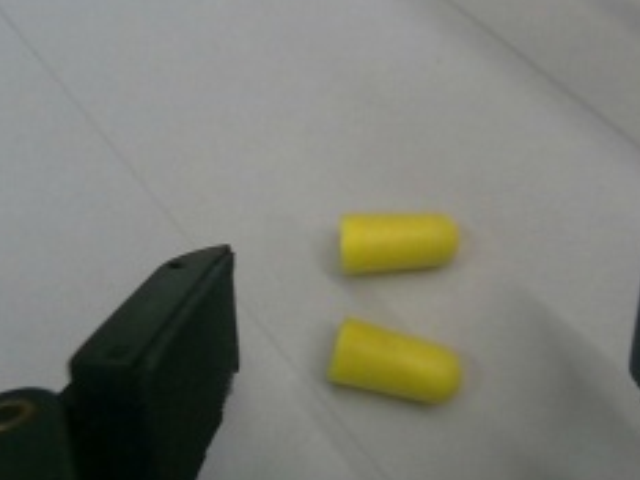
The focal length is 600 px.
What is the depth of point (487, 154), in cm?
14.1
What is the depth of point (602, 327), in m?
0.124
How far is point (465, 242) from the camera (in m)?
0.132
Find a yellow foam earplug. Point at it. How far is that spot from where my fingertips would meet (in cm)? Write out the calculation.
Where the fingertips would meet: at (428, 292), depth ~ 11.2 cm
Yellow foam earplug: at (391, 363), depth ~ 11.0 cm
Ahead = object depth - fingertip depth = 11.0 - 11.2 = -0.2 cm
Right of the fingertips ~ -0.7 cm
Down from the fingertips ~ 1.3 cm
Total distance = sqrt(ahead**2 + right**2 + down**2) = sqrt((-0.2)**2 + (-0.7)**2 + 1.3**2) = 1.5 cm
